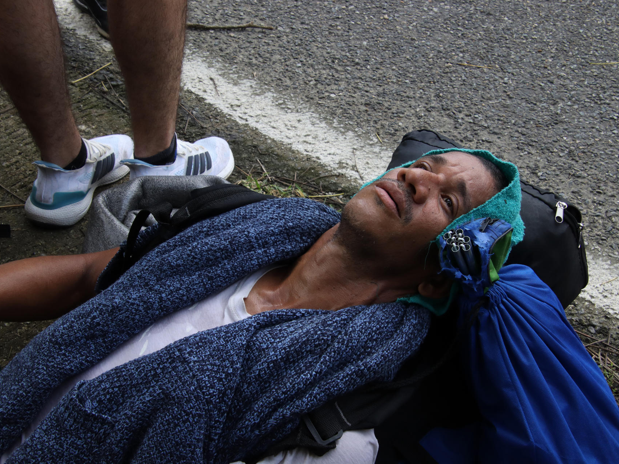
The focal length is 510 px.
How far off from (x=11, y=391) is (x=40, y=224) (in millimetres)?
1174

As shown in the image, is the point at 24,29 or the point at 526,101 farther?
the point at 526,101

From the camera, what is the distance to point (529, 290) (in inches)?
59.4

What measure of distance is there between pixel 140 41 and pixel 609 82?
2979 mm

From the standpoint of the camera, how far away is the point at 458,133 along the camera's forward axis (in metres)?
2.99

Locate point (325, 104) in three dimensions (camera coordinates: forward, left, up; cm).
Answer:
(322, -10, 81)

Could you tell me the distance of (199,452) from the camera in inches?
50.8

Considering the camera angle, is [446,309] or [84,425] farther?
[446,309]

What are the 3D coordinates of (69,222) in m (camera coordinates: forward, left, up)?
(2.45, 1.15, 0.05)

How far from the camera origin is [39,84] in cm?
216

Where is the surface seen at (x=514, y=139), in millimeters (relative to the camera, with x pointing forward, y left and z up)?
(2983, -1203, 545)

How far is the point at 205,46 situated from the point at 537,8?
2620 mm

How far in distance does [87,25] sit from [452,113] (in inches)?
105

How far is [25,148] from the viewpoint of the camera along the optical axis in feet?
9.27

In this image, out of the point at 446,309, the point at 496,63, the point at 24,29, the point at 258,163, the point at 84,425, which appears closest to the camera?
the point at 84,425

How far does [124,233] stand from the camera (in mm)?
1999

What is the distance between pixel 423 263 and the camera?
1.68 metres

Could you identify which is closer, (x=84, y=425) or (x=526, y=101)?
(x=84, y=425)

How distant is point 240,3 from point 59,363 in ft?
11.1

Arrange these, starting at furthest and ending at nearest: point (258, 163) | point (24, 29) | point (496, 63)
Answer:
point (496, 63)
point (258, 163)
point (24, 29)

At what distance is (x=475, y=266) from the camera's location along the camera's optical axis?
145 cm

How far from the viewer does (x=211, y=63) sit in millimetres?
3475

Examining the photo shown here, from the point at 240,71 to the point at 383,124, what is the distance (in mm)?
1052
